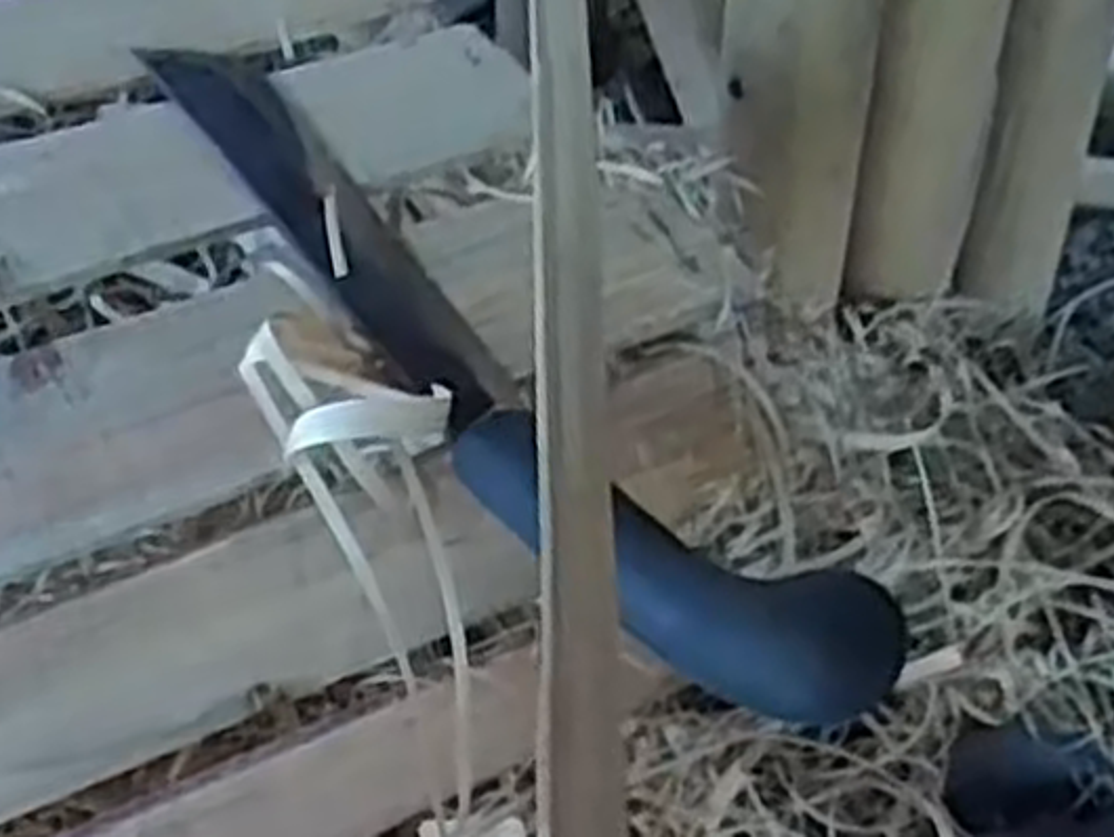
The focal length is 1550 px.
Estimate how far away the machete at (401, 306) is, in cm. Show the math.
Opposite edges: (134, 49), (894, 684)
Physical span ≈ 34.3 cm
Span in pixels = √((894 - 134)² + (684 - 49)²) = 990 px
Distance from the camera = focal length × physical span / span in pixels = 1550 × 34.3 / 990 = 53.7 cm
